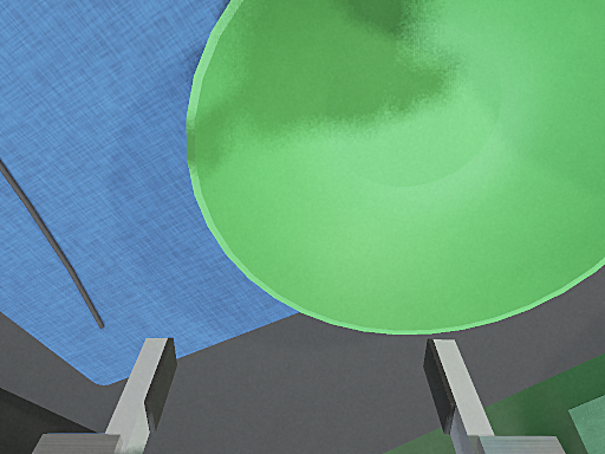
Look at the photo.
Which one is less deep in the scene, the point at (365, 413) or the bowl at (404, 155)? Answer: The bowl at (404, 155), it seems.
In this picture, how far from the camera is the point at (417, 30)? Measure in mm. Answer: 205 millimetres or so.
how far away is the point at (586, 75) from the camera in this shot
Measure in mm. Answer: It's about 197 millimetres away.
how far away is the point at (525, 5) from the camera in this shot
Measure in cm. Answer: Close to 19.0 centimetres.
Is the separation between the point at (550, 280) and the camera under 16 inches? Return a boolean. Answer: true
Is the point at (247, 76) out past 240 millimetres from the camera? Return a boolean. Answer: false
